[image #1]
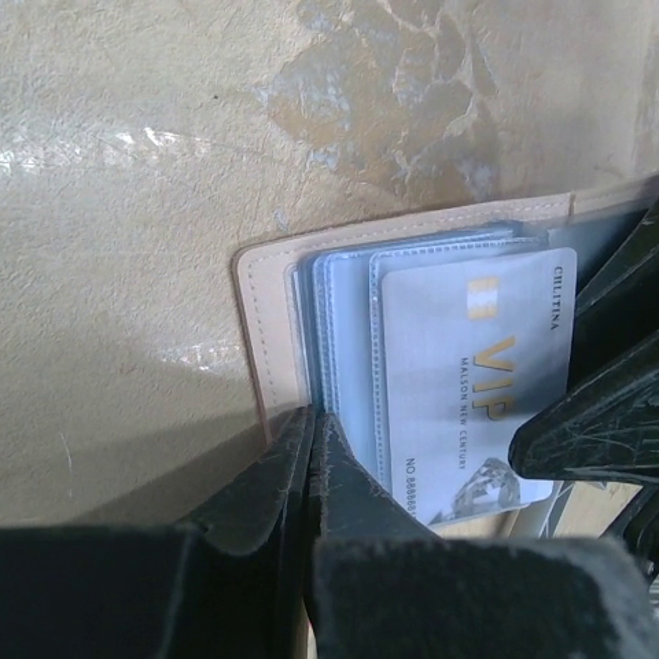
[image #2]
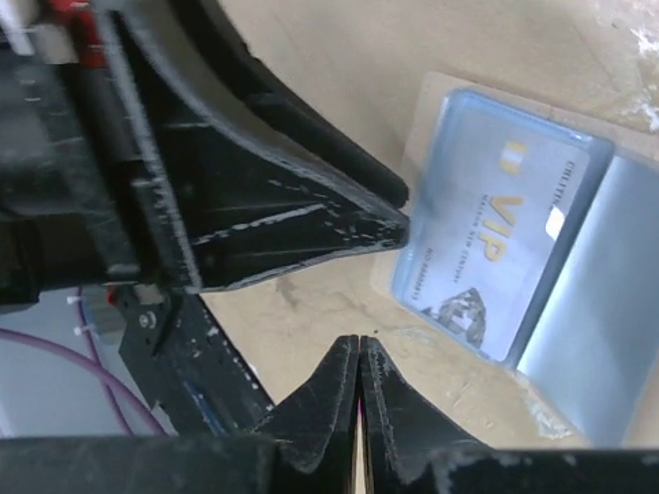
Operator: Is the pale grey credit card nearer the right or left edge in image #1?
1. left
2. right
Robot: 2
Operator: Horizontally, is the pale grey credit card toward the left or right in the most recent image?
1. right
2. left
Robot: 1
